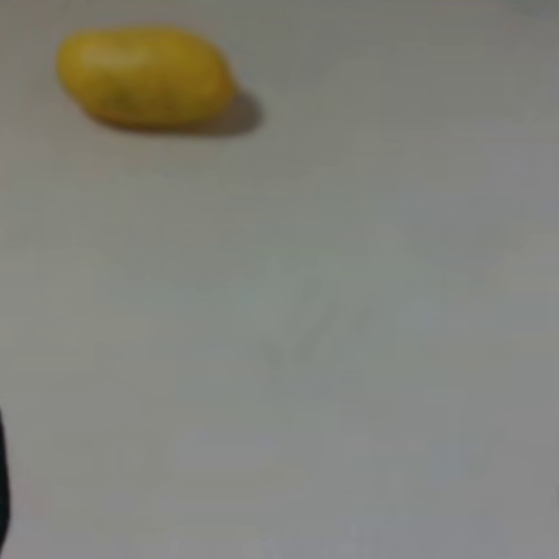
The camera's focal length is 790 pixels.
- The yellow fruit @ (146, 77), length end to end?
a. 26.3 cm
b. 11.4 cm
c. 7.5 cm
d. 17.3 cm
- b. 11.4 cm
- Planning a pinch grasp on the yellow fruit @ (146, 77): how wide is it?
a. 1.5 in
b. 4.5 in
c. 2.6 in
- c. 2.6 in
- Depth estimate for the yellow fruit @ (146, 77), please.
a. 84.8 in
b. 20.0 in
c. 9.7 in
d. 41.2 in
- b. 20.0 in
